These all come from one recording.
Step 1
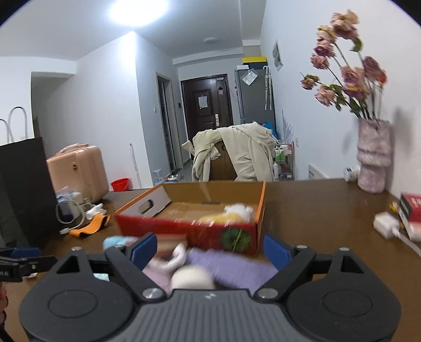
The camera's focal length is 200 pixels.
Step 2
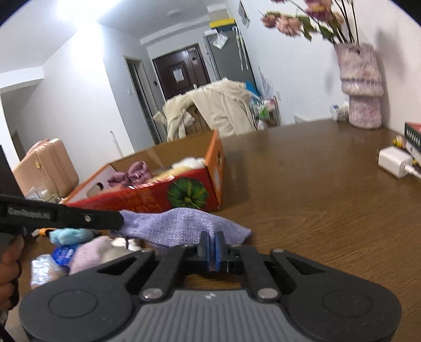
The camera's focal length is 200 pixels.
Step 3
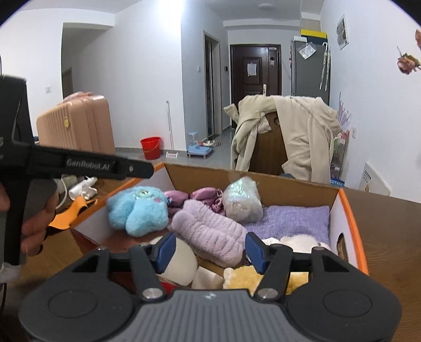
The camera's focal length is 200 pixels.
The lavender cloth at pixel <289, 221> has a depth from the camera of 0.246 m.
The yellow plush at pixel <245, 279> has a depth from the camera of 0.157 m.
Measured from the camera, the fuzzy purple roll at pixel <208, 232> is 0.224 m away.
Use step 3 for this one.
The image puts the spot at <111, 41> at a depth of 2.239 m.
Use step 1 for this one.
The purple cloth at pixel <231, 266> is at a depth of 0.265 m.
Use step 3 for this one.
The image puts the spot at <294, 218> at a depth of 0.249 m.
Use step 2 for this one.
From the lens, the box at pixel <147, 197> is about 0.269 m away.
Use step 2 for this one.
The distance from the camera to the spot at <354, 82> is 0.335 m.
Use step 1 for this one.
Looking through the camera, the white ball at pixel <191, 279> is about 0.229 m away.
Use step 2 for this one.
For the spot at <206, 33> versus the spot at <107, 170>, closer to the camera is the spot at <107, 170>.
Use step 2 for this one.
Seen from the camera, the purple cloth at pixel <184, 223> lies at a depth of 0.156 m.
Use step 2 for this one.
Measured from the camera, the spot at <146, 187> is 0.260 m away.
